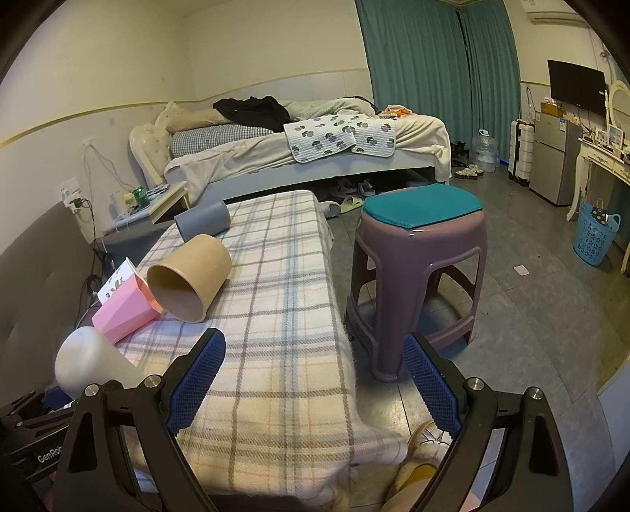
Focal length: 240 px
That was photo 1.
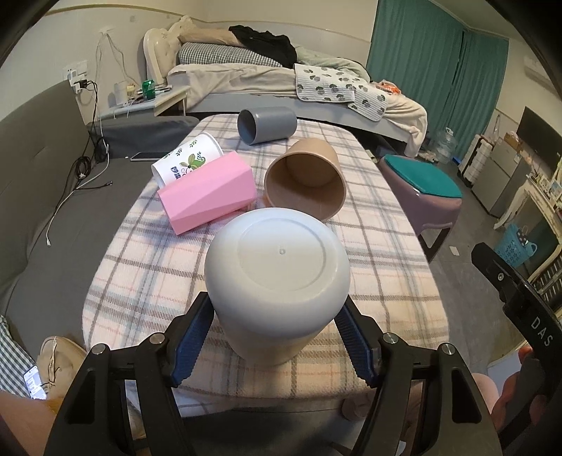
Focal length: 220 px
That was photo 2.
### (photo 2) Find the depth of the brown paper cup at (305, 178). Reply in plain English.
Around 29 centimeters.

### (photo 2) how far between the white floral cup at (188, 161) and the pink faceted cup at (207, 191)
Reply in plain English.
I'd say 6 centimeters.

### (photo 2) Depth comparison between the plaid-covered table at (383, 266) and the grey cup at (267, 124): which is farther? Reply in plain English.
I'd go with the grey cup.

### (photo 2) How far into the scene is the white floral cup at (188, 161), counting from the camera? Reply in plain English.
Roughly 23 centimeters.

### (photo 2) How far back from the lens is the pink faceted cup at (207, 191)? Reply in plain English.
20 centimeters from the camera.

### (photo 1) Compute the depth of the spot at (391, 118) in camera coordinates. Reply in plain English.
I'd say 135 centimeters.

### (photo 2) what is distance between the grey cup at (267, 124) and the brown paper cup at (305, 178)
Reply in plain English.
Roughly 14 centimeters in a straight line.

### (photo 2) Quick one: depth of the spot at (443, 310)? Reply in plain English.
Maybe 18 centimeters.

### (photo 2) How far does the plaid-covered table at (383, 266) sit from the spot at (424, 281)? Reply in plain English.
Roughly 6 centimeters.

